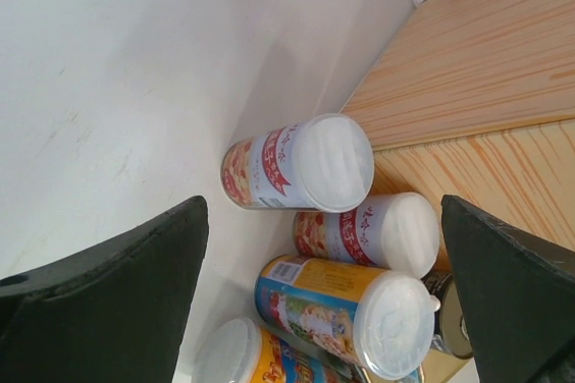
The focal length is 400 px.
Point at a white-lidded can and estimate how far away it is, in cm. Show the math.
Pixel: (313, 163)
Opposite edges: (297, 124), (297, 208)
Size in pixels = 208 - 124 = 84 px
Real size ~ 5.7 cm
Distance from the camera = focal length * real size / size in pixels = 400 * 5.7 / 84 = 27.1 cm
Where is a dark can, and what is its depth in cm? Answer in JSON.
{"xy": [450, 336], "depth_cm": 33.8}
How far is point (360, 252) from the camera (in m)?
0.303
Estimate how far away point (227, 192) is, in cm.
33.7
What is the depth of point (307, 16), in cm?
41.6
